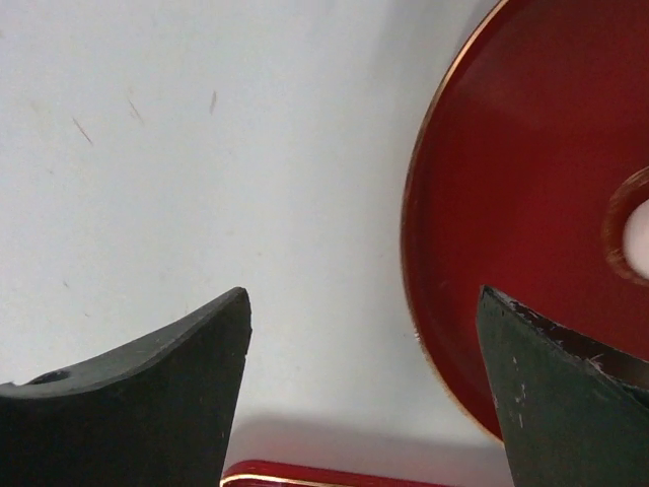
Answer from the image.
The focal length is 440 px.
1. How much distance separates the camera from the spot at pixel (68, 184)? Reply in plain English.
Along the camera's viewing axis, the spot at pixel (68, 184) is 0.238 meters out.
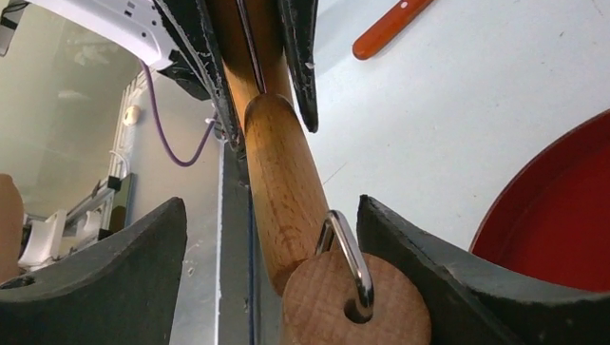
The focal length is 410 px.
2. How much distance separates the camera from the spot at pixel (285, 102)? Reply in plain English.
Along the camera's viewing axis, the spot at pixel (285, 102) is 0.167 meters out.
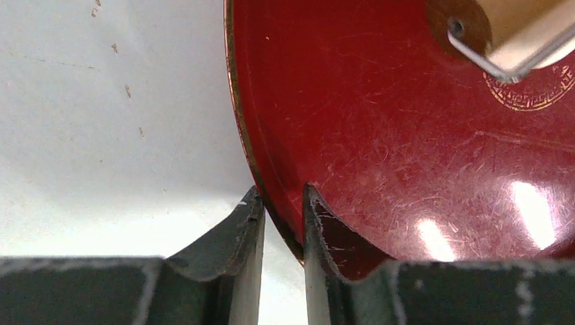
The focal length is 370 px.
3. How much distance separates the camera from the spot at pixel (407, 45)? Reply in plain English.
Along the camera's viewing axis, the spot at pixel (407, 45) is 0.151 meters out.
